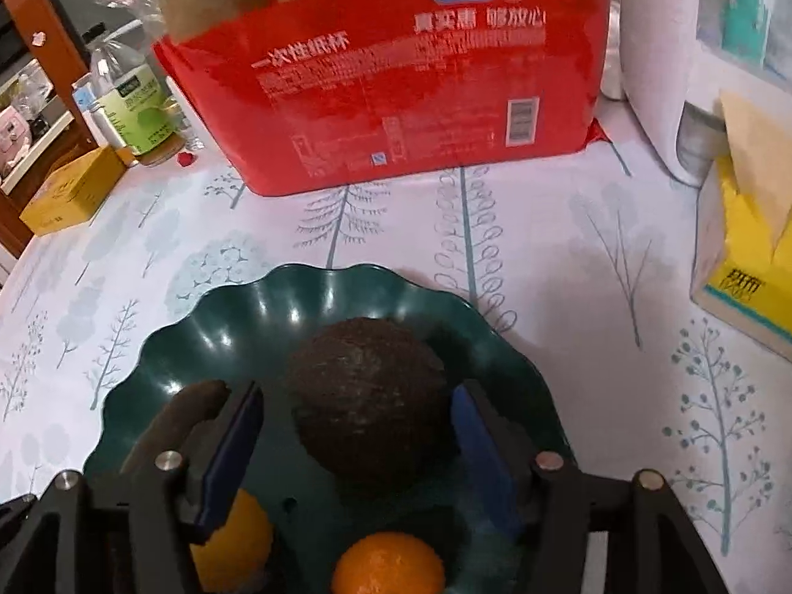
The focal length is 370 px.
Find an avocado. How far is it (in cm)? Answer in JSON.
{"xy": [369, 406], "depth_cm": 11.3}
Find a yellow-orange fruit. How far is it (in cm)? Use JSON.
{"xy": [233, 547], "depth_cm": 10.9}
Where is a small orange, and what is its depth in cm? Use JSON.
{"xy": [387, 580], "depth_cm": 9.4}
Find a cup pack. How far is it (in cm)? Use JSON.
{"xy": [405, 81], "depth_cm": 18.7}
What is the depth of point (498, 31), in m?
0.15
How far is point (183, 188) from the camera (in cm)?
33.9
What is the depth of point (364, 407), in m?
0.11
